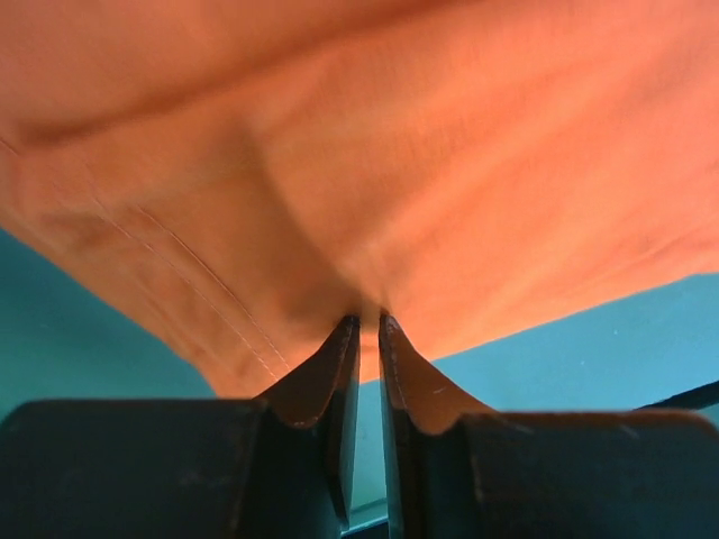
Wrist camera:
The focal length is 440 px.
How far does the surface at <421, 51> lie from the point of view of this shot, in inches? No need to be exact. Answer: 3 inches
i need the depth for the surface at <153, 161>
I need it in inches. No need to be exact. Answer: 4 inches
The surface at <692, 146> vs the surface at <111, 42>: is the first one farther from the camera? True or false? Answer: true
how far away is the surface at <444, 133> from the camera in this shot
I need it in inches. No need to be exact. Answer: 4 inches
